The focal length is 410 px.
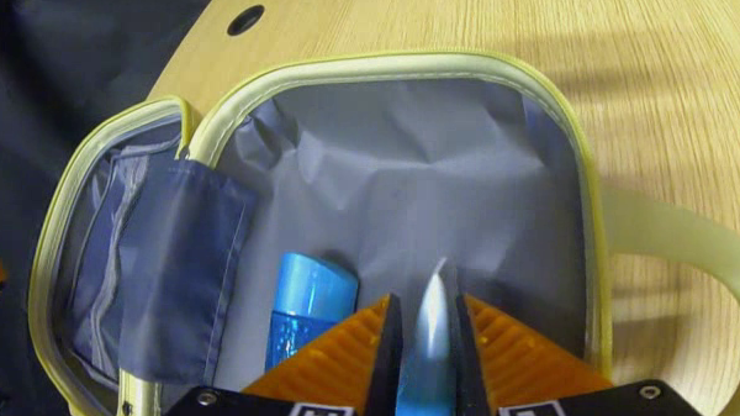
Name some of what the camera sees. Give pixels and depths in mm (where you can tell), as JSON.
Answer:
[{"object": "light wooden table", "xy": [738, 47], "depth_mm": 146}, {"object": "blue bottle", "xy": [306, 304], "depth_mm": 184}, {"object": "small yellow-green suitcase", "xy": [392, 67], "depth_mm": 167}, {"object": "light blue tube", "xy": [423, 405]}]

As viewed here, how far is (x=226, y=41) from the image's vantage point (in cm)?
38.9

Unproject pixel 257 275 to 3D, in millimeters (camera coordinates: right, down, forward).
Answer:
(-67, 48, 227)

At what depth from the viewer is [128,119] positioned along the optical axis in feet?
0.909

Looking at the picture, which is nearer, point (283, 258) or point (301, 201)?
point (283, 258)

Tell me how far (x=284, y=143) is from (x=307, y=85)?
0.171ft

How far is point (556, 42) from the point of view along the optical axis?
0.211 meters

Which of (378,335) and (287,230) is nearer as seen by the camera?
(378,335)

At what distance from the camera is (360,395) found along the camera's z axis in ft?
0.298

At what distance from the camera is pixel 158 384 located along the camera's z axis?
0.585 feet

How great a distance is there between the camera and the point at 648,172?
16.8 cm

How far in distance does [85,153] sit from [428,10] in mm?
345

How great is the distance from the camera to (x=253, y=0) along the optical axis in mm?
396

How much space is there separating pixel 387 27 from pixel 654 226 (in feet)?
0.820

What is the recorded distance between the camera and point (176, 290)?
0.193m

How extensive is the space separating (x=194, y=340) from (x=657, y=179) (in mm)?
270

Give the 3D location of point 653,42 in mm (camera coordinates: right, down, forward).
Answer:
(176, -109, 178)

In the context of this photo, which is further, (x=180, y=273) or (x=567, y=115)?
(x=180, y=273)
